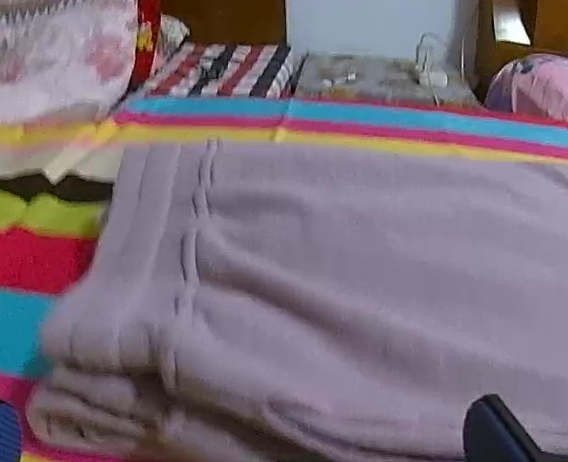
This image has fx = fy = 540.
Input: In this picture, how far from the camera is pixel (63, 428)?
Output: Pixel (63, 428) is at a depth of 200 millimeters.
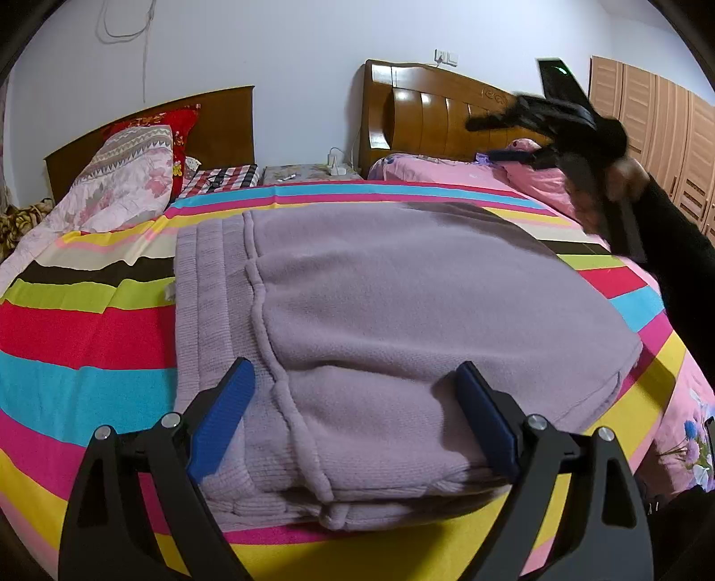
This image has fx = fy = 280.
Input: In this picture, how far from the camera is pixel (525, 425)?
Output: Pixel (525, 425) is at a depth of 63 millimeters.
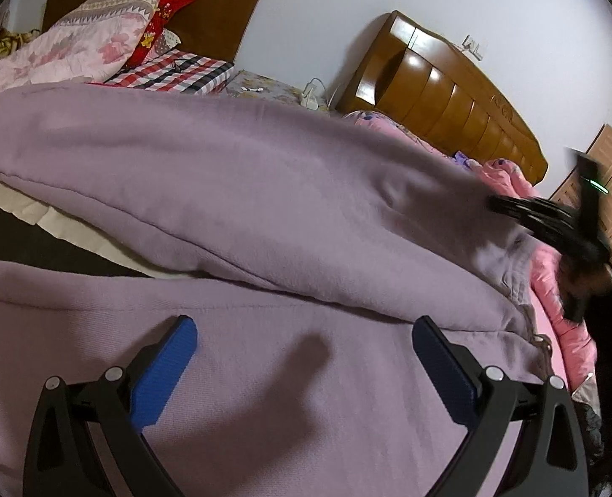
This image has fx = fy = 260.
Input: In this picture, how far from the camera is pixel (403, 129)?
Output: Pixel (403, 129) is at a depth of 1072 millimeters.
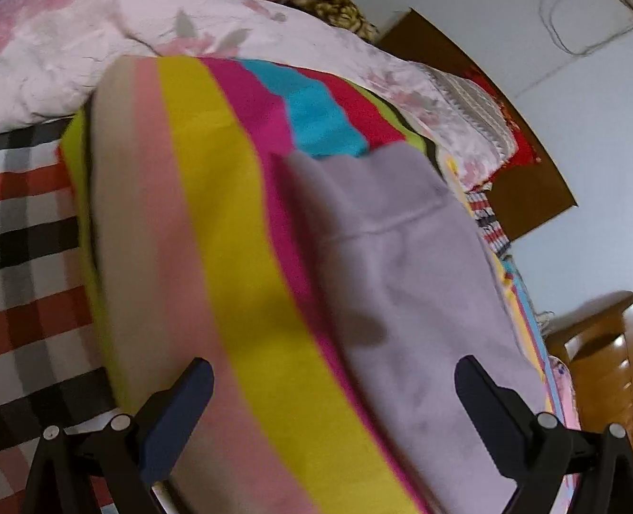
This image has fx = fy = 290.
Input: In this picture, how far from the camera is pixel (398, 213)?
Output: Pixel (398, 213) is at a depth of 192 millimeters.
